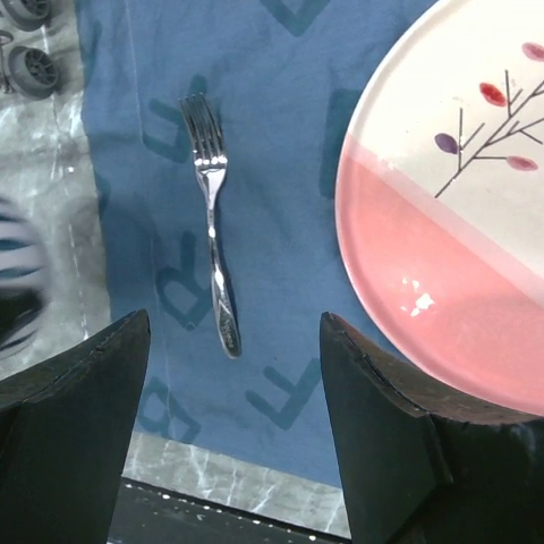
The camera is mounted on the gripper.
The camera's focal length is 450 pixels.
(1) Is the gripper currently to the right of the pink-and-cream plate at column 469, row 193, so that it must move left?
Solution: nope
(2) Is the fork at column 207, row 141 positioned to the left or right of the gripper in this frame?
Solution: left
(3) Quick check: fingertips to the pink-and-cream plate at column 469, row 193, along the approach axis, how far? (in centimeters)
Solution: 8.3
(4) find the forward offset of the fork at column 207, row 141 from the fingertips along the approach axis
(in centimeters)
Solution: 15.3
